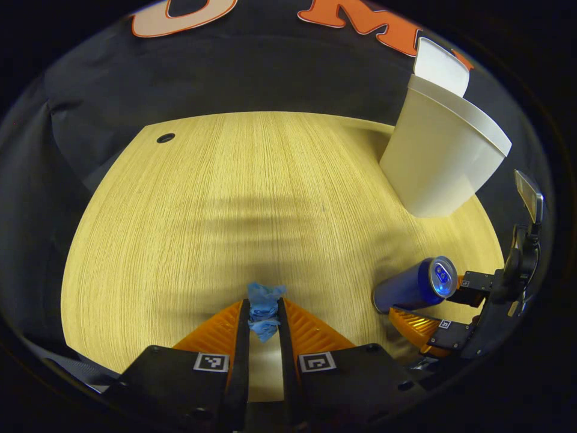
[request] How far off is the point at (101, 222) from whoever took this picture in centimeters? Format: JSON
[reply] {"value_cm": 18.8}
[request] Say how far the point at (424, 182) is from the point at (205, 198). Answer in centimeters. Format: JSON
[reply] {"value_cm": 29.5}
[request] How much distance separates the camera from the point at (172, 198) in centimeters? Format: JSON
[reply] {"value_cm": 23.3}
